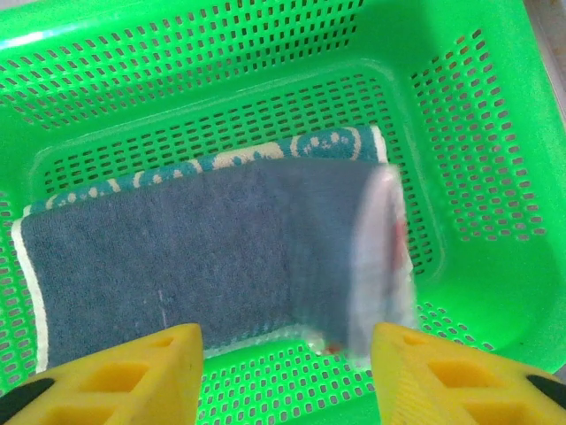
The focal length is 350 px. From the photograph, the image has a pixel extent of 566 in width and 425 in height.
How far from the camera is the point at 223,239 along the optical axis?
0.233m

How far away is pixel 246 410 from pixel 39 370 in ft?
0.434

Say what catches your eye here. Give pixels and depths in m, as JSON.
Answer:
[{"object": "folded towel", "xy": [195, 256], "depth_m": 0.232}]

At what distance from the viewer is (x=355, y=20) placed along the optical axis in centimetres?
23.5

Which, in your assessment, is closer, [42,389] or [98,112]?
[42,389]

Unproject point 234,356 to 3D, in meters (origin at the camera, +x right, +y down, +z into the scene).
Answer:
(-0.038, 0.109, 0.255)

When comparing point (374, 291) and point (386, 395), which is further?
point (374, 291)

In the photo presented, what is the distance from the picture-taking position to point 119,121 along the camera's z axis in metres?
0.260

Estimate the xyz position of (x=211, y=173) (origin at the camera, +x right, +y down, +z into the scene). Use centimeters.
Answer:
(-5.1, -2.4, 23.5)

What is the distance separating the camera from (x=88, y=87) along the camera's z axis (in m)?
0.221

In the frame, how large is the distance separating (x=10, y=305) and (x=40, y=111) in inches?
5.11

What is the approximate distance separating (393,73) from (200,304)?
0.221 m

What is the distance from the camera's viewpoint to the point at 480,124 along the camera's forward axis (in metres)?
0.214

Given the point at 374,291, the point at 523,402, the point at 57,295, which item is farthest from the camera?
the point at 57,295

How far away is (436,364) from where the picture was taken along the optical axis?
70 mm

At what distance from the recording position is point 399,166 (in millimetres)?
274

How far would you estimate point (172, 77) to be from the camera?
236 mm

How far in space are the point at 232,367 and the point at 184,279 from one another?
77mm
